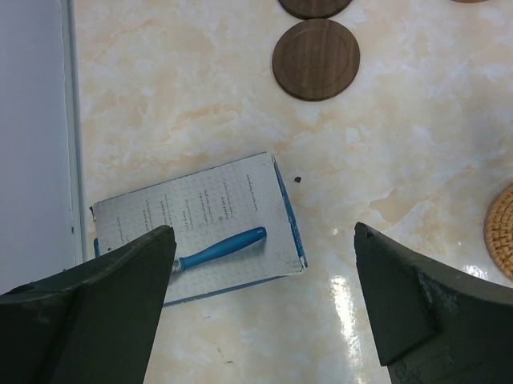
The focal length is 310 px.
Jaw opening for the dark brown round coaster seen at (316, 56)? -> 89 mm
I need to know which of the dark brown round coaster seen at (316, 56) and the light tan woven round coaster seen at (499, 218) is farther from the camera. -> The dark brown round coaster
